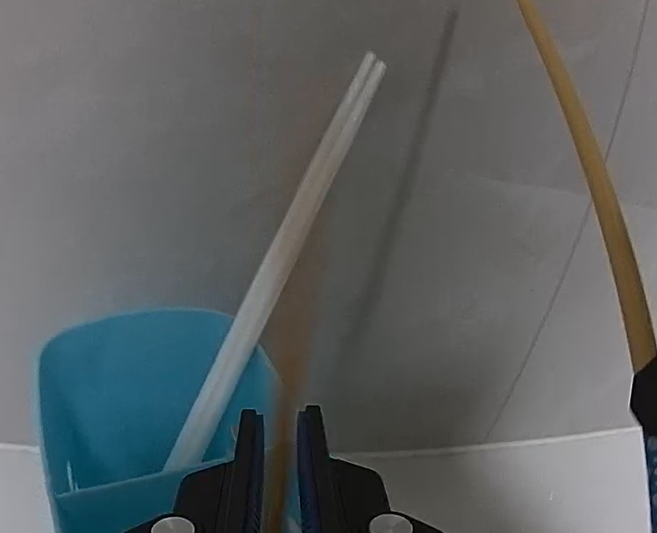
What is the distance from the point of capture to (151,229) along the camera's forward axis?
0.689 ft

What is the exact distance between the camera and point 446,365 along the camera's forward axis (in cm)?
28.2

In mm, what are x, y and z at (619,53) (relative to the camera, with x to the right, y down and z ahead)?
(134, -98, 207)

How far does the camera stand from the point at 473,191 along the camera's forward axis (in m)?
0.230

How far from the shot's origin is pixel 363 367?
27.1 cm

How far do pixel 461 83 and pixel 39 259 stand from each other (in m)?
0.188

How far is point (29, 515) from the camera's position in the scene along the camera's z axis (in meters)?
0.225

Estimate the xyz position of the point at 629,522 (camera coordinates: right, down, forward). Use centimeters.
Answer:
(20.4, 16.3, 28.8)

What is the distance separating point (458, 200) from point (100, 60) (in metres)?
0.156

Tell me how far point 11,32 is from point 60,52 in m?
0.021

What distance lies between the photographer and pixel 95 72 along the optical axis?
0.173 m

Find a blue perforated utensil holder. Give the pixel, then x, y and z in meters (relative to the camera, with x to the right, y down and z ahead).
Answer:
[141,392], at (-0.071, 0.048, 0.195)

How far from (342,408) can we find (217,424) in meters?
0.116

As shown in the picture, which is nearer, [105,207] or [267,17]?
[267,17]

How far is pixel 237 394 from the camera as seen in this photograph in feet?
0.598

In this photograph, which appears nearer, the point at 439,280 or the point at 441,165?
the point at 441,165

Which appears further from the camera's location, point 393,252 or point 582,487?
point 582,487

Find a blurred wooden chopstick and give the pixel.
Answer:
(286, 427)

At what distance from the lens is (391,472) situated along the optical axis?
0.993 feet
